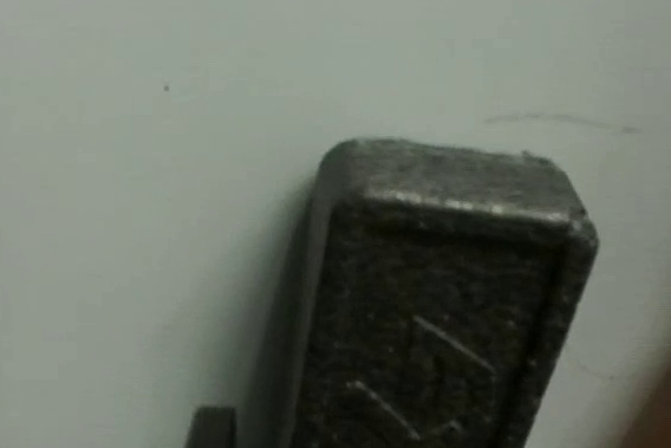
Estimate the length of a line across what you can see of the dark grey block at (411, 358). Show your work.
True size ≈ 5.1 cm
Edge pixels: (306, 320), (537, 404)
Size in pixels = √((537 - 306)² + (404 - 320)²) = 246 px
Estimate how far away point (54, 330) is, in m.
0.199
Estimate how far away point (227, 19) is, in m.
0.162
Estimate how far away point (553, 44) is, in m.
0.166
